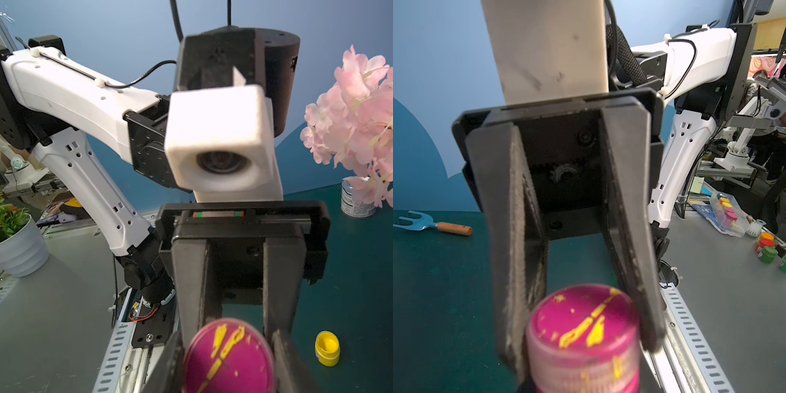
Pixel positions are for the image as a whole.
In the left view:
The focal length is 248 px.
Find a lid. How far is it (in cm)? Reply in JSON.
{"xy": [228, 376], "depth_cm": 7.9}
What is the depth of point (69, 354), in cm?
46.2
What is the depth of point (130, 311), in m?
0.507
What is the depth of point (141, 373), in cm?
40.7
